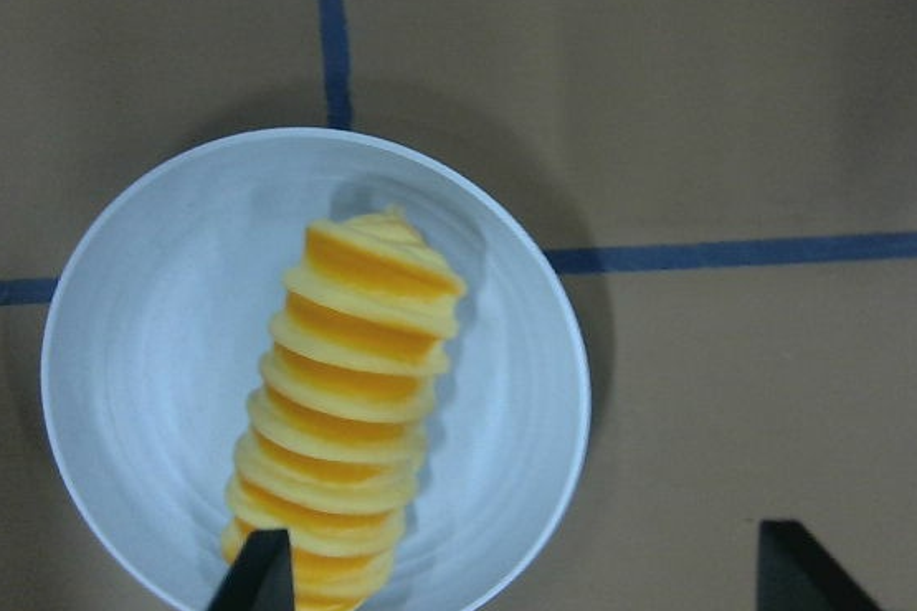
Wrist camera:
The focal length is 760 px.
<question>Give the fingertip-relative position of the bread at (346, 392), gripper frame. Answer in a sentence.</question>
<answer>Seen from the gripper's frame, the fingertips reach the bread at (346, 392) by moving 5.1 centimeters to the left, 0.9 centimeters up and 9.4 centimeters forward.</answer>
